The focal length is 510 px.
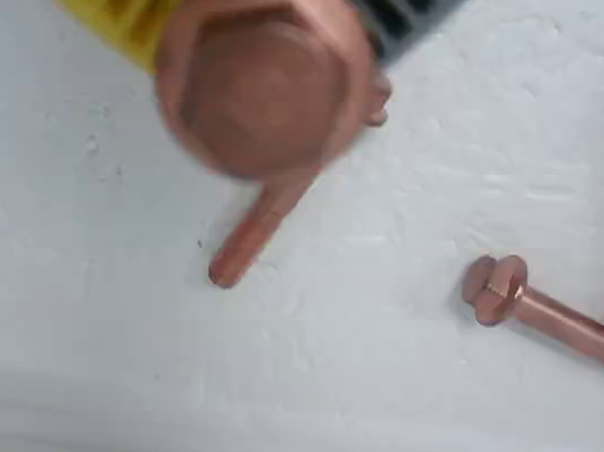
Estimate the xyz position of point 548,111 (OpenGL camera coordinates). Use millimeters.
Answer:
(84, 39, -176)

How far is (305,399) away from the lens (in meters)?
0.18

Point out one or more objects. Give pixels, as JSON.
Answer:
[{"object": "copper bolt", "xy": [265, 69]}]

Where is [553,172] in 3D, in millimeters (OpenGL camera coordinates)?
(87, 19, -180)

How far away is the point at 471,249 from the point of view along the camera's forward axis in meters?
0.18

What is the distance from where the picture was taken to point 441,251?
18.2 centimetres

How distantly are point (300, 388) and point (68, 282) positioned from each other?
0.291 ft

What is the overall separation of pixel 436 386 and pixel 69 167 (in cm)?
14.8

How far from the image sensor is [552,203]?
18.1 centimetres

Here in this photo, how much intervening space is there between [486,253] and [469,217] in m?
0.01

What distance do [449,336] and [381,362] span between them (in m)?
0.03

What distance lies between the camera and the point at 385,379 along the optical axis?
186 millimetres

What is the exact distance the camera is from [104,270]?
0.17 meters

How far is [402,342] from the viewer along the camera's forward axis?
18.5 centimetres

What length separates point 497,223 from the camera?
0.18 metres
